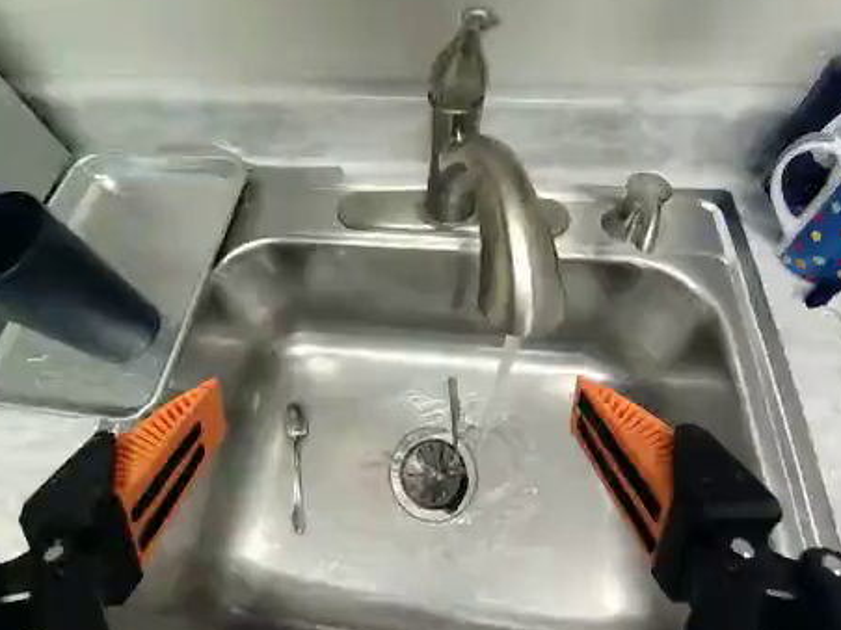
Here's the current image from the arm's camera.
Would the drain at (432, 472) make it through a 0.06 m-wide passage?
No
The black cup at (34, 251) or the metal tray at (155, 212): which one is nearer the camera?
The black cup is nearer the lens.
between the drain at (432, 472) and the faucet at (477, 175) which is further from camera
That would be the drain.
